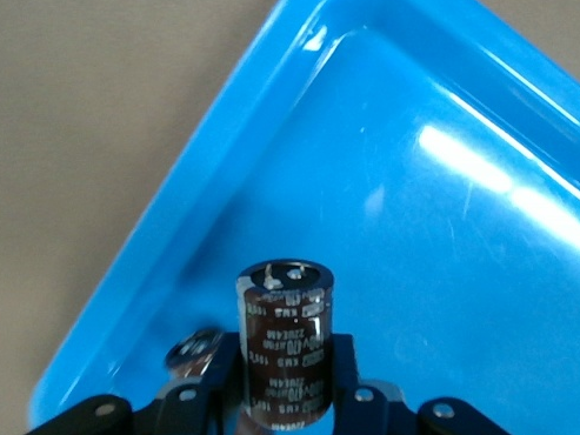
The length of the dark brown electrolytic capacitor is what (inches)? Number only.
2.1
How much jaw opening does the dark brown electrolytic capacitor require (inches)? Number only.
1.1
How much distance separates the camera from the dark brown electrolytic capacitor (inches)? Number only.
5.3
